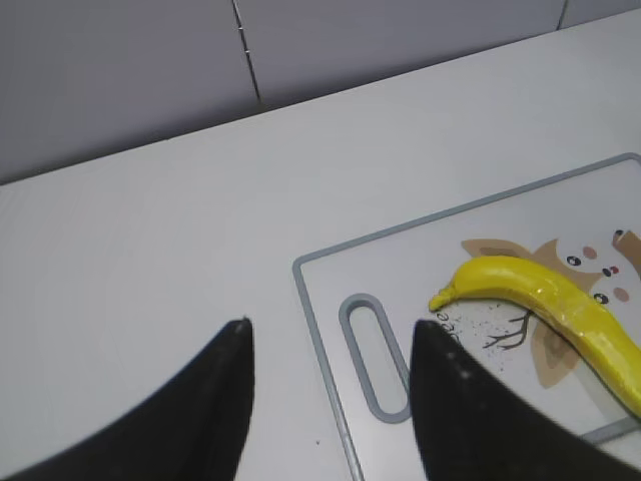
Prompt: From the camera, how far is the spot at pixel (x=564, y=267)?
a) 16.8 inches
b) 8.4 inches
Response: a) 16.8 inches

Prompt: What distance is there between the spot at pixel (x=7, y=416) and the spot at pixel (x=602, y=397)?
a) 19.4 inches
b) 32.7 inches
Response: a) 19.4 inches

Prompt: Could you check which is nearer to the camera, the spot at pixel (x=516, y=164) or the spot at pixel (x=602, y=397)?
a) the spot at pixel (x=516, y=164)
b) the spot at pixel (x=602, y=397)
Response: b) the spot at pixel (x=602, y=397)

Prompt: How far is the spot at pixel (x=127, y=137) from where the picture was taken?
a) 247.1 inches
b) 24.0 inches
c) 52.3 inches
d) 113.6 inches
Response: b) 24.0 inches

